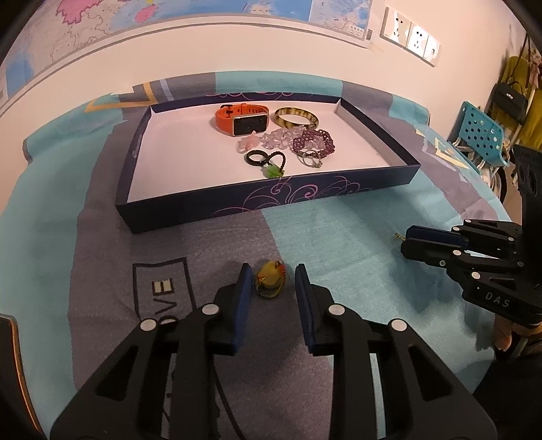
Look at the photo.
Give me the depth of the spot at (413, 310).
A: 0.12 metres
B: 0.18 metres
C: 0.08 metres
A
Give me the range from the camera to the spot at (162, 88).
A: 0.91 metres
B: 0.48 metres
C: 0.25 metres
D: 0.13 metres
C
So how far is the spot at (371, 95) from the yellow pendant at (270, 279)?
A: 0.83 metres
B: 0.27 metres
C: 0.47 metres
C
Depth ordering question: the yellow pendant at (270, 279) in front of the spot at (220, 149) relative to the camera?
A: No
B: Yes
B
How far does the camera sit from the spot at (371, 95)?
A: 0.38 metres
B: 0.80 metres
A
